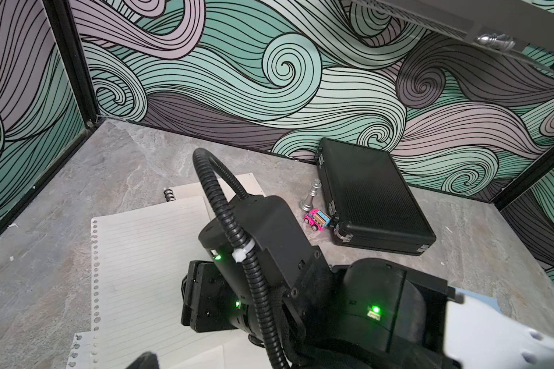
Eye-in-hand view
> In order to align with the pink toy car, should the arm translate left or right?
Right
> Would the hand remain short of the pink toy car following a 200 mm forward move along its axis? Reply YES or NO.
YES
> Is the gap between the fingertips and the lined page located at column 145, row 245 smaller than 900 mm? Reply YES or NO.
YES
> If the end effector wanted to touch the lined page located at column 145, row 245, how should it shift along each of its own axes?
219 mm to the left, 131 mm down and 281 mm forward
